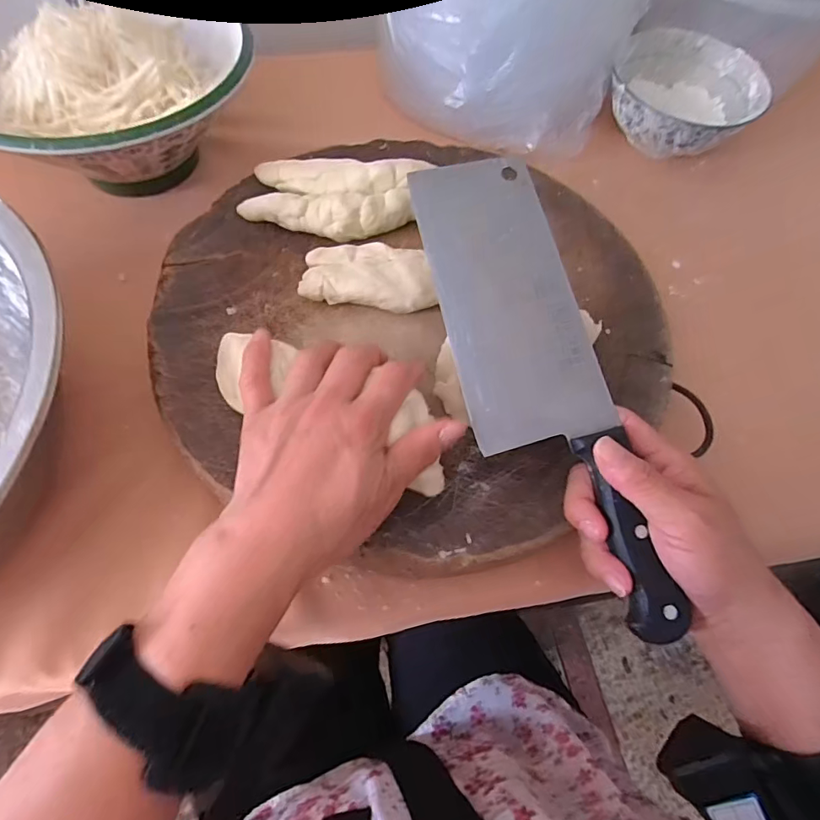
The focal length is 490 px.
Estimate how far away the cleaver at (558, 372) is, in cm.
27.7
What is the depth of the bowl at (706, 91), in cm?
48.1
